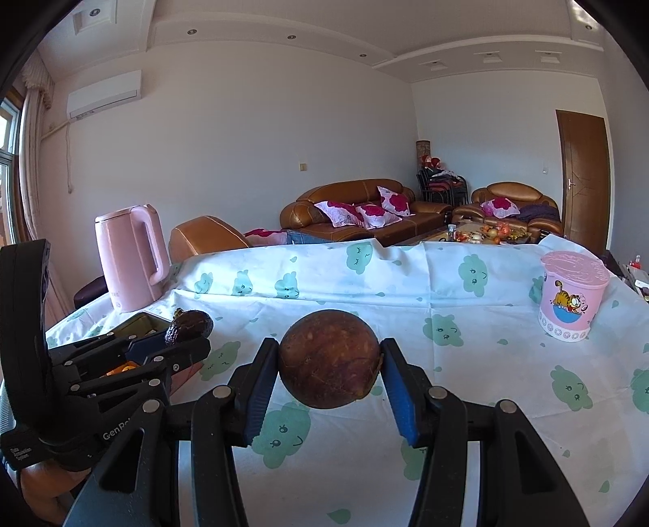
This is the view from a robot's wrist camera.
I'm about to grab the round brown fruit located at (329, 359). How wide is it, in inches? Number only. 1.8
